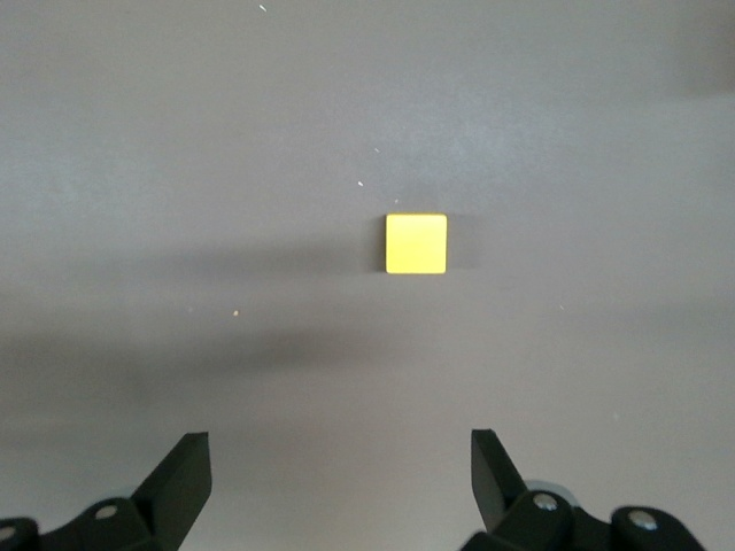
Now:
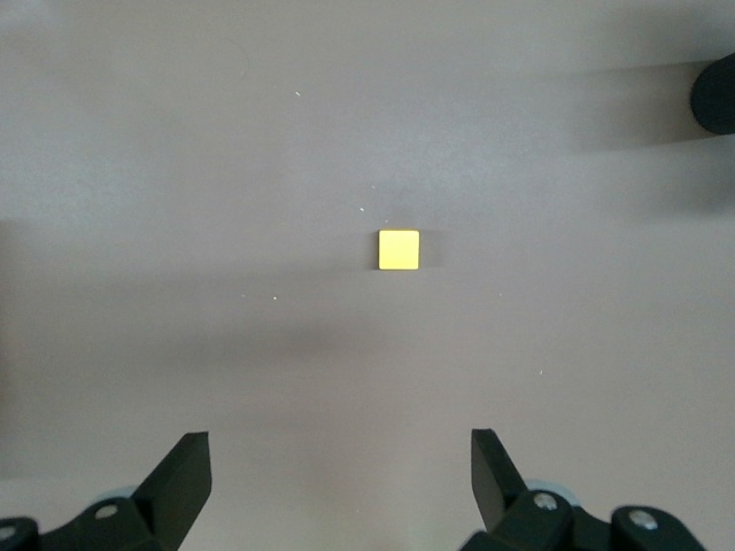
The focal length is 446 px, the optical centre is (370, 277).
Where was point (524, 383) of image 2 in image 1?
[592, 432]
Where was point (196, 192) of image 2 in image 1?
[119, 161]
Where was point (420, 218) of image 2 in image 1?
[446, 196]
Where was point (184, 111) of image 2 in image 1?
[94, 39]
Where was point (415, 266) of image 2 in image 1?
[440, 269]
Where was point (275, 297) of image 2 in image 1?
[237, 312]
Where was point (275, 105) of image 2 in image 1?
[228, 27]
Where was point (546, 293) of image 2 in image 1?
[629, 305]
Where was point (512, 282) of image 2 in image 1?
[580, 290]
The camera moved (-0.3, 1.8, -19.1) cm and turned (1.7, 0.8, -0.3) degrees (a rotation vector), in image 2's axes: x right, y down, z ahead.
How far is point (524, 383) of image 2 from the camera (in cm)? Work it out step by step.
Same point in image 1: (592, 432)
Lens distortion: small
With the camera's turn undone = (592, 432) rotated by (-1.7, -0.8, 0.3) degrees = (586, 447)
Shift in y = 447 - 383 = 64 px
Pixels from centre = 447 - 277 = 170 px
Depth = (focal length · move down - pixels from centre · move ahead) / shift = (446 · 1.8 - 170 · (-19.1)) / 64 = (802.8 - (-3247)) / 64 = 4049.8 / 64 = 63.3 cm
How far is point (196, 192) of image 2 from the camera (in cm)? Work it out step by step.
Same point in image 1: (119, 161)
Lens distortion: small
With the camera's turn undone = (119, 161) rotated by (-1.7, -0.8, 0.3) degrees = (113, 173)
Shift in x = 113 - 196 = -83 px
Pixels from centre = 113 - 370 = -257 px
Depth = (focal length · move right - pixels from centre · move ahead) / shift = (446 · (-0.3) - (-257) · (-19.1)) / (-83) = (-133.8 - 4908.7) / (-83) = -5042.5 / (-83) = 60.8 cm
